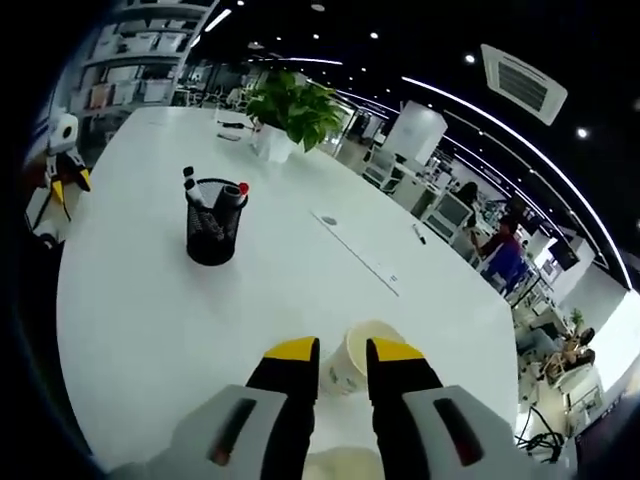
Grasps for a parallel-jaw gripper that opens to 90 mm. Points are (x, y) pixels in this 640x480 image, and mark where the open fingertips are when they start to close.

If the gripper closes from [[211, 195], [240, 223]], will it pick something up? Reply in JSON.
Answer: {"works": true}

